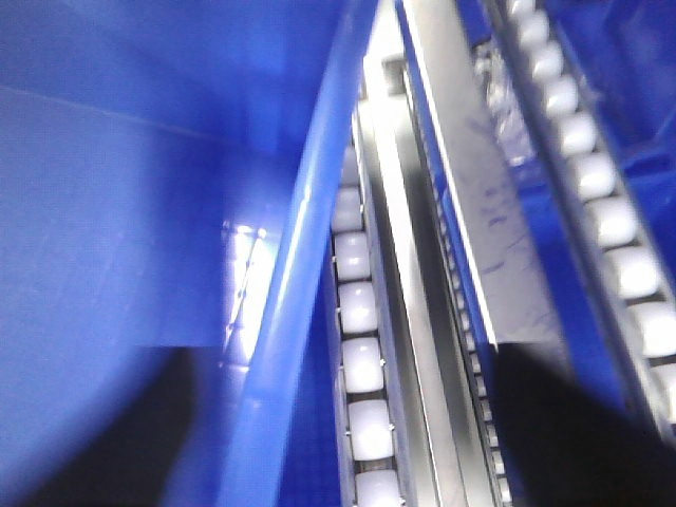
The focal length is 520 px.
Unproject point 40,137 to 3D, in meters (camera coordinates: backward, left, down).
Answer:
(-0.348, 0.198, -0.066)

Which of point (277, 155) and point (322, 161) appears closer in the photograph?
point (322, 161)

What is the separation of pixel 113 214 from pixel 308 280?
220 millimetres

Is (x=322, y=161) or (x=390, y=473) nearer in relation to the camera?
(x=322, y=161)

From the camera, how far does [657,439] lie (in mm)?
82

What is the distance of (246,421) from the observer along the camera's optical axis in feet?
0.468

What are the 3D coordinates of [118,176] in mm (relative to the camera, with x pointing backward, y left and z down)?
(-347, 146, -40)

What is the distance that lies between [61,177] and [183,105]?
92mm

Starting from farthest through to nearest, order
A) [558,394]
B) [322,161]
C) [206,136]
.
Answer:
[206,136], [322,161], [558,394]

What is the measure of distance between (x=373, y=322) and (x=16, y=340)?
20.2cm

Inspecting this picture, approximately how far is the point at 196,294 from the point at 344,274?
0.303 feet

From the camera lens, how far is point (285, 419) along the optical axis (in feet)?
0.479

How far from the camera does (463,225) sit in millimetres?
294

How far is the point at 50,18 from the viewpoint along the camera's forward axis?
0.282m

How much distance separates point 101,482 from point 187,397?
0.028 meters

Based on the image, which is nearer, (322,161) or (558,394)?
(558,394)

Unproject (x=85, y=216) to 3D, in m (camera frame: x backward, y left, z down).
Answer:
(-0.333, 0.161, -0.014)

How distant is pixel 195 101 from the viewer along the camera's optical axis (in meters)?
0.334

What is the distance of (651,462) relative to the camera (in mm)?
77

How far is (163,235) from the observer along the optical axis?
1.101 feet

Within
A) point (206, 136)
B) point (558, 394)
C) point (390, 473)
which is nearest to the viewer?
point (558, 394)

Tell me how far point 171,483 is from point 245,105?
26.8cm

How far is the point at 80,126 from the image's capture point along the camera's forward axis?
0.356 m
